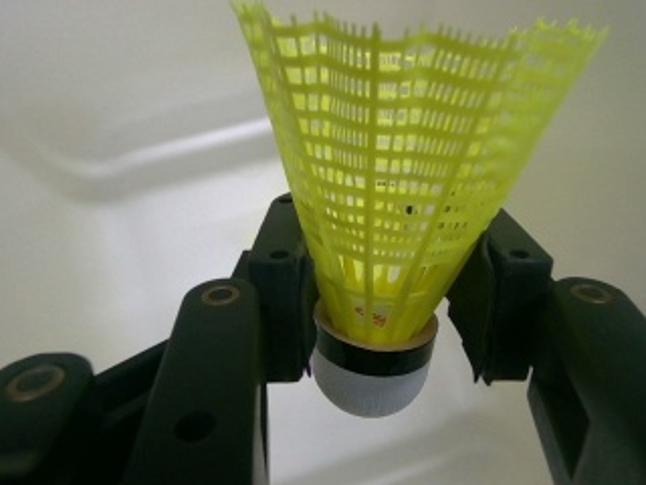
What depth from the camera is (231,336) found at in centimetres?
6.7

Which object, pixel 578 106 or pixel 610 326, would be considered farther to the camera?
pixel 578 106

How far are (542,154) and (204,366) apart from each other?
0.749ft

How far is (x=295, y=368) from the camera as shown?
3.33 inches

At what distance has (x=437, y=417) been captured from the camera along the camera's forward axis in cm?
21.5

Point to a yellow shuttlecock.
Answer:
(406, 203)

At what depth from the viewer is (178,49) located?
0.630 feet

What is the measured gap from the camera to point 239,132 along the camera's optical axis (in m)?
0.219

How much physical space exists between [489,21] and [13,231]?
0.265 metres

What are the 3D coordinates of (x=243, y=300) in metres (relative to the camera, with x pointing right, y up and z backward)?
(-0.013, -0.010, -0.076)

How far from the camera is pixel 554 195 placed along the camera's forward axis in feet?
0.759

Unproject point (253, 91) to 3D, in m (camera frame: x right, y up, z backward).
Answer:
(-0.034, 0.074, -0.218)

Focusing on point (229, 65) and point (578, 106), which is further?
point (578, 106)

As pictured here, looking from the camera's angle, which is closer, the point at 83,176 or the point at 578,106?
the point at 83,176

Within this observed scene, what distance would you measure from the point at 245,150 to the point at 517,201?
14.5 cm

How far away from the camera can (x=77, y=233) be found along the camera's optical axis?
21.3cm

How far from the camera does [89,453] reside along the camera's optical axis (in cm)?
5.8

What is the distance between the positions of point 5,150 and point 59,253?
0.055 m
